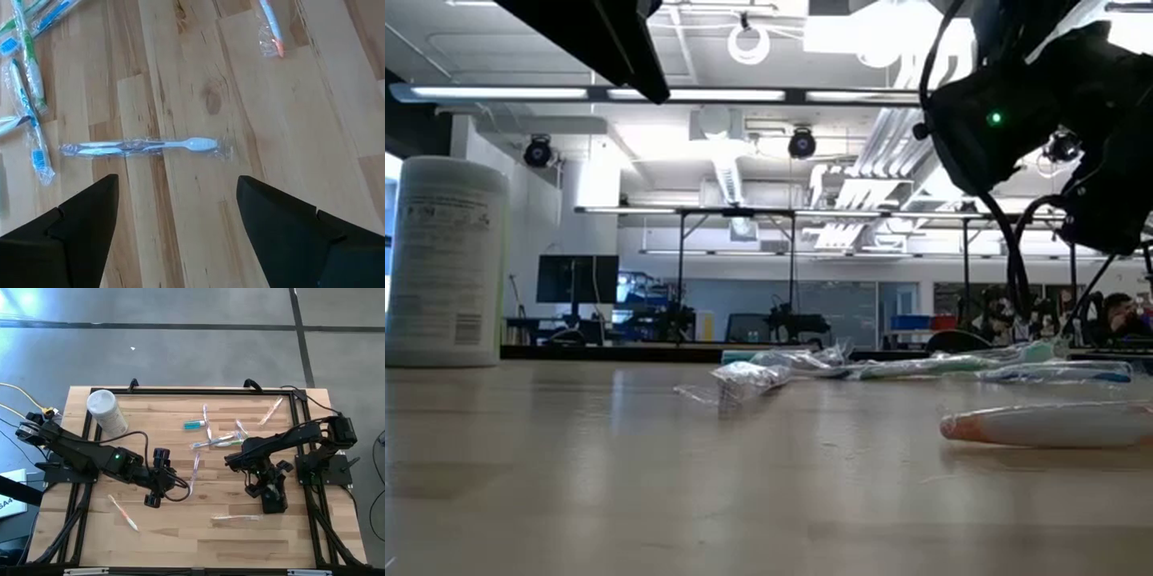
* **the wrapped toothbrush at pixel (x=138, y=147) left or right of hand:** Left
* **forward fingertip travel left to the wrapped toothbrush at pixel (x=138, y=147):** 7 inches
